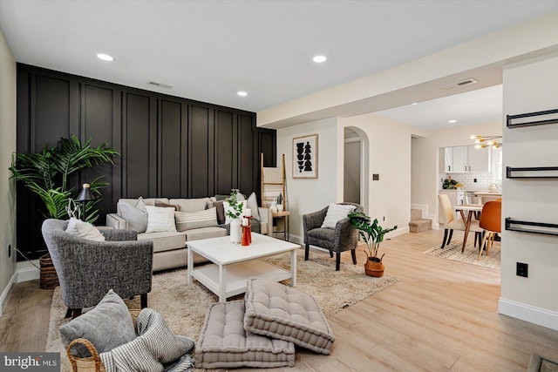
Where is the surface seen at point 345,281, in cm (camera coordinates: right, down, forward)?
(78, 112, 318)

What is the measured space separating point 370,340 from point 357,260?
219cm

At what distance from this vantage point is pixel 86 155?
335 cm

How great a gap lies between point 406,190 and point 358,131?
6.92 feet

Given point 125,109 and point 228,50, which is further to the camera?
point 125,109

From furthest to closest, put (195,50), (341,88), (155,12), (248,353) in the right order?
(341,88)
(195,50)
(155,12)
(248,353)

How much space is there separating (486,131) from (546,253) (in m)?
4.99

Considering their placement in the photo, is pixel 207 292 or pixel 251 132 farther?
pixel 251 132

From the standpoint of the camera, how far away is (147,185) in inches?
165

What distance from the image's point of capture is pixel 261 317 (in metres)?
1.80

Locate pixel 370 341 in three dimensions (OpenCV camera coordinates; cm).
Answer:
(69, 116, 204)

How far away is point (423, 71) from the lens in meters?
2.90

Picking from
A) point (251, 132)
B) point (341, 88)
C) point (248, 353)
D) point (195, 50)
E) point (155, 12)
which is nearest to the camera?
point (248, 353)

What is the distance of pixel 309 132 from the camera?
506 centimetres

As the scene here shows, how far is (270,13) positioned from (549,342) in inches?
130

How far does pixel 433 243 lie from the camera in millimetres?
5211

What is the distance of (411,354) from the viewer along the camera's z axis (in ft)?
6.20

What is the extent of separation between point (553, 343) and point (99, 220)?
4.92 meters

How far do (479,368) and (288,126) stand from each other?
4.56 meters

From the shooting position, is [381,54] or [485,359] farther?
[381,54]

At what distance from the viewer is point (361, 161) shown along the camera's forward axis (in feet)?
17.8

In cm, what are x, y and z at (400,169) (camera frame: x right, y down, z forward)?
(272, -37, 608)

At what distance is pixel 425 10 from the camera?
6.99ft
